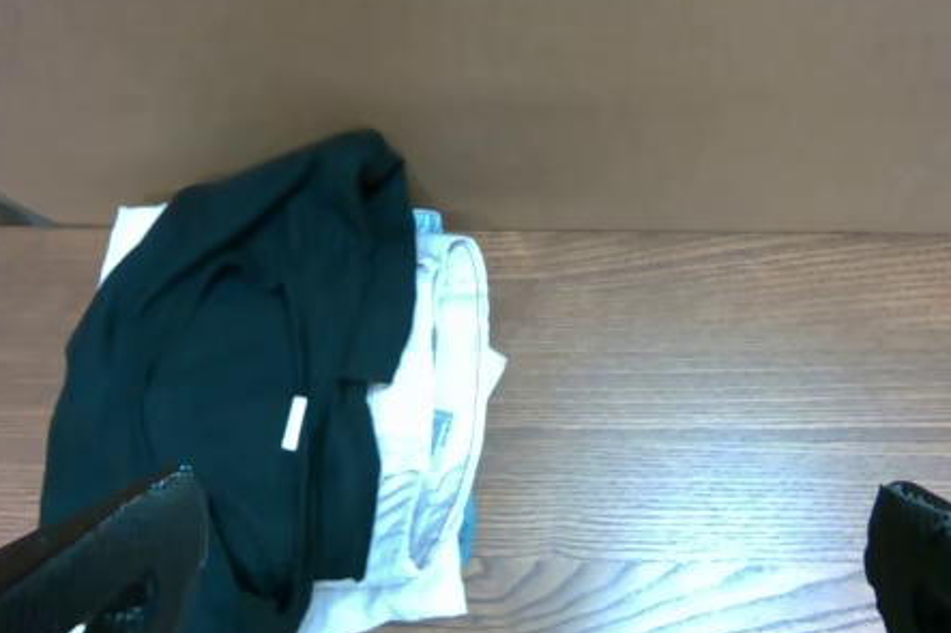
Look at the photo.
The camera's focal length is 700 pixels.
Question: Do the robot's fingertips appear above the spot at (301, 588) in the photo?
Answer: Yes.

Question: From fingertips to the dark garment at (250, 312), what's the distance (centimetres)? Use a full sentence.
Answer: From the fingertips, the distance to the dark garment at (250, 312) comes to 34.3 cm.

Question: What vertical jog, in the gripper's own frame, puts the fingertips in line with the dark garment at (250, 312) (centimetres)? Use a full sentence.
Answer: The TCP, moving up or down in the gripper's own frame to center on the dark garment at (250, 312), needs to go 12.9 cm down.

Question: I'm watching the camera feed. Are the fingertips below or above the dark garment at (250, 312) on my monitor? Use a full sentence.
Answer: In the photo, the fingertips are below the dark garment at (250, 312).

